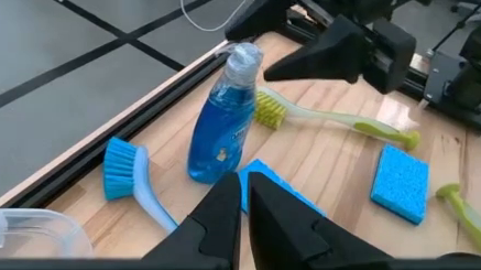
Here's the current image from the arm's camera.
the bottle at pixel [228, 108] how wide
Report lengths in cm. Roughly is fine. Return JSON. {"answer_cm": 5}
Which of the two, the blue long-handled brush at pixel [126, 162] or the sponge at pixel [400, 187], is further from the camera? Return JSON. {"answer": "sponge"}
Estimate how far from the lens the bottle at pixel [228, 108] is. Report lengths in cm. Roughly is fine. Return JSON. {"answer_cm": 34}
